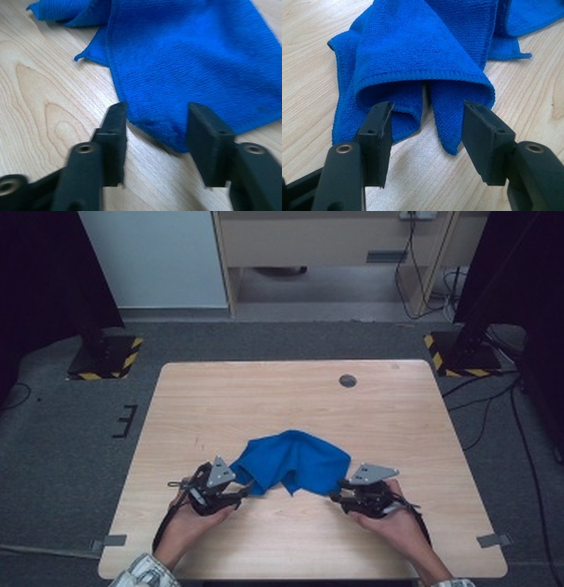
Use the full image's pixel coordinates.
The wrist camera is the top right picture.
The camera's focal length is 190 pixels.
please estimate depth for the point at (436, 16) Depth: 16.0 cm.
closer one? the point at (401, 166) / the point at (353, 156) The point at (353, 156) is in front.
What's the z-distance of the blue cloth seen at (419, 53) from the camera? It's roughly 12.8 cm from the lens.
